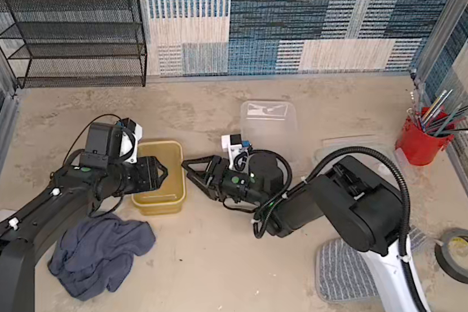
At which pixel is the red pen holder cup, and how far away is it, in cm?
(419, 147), 101.1 cm
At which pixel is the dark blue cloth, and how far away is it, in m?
(94, 251), 0.865 m
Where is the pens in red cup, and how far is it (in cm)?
(439, 116), 100.1 cm
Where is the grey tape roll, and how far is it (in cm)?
(444, 260), 86.9 cm
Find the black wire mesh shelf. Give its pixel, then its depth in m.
(57, 22), 1.114 m
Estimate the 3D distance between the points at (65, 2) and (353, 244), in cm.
86.2
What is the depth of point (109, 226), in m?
0.884
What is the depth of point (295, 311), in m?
0.831
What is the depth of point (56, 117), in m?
1.156
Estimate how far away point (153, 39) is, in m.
1.167
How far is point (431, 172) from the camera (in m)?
1.030
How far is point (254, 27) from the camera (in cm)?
114.7
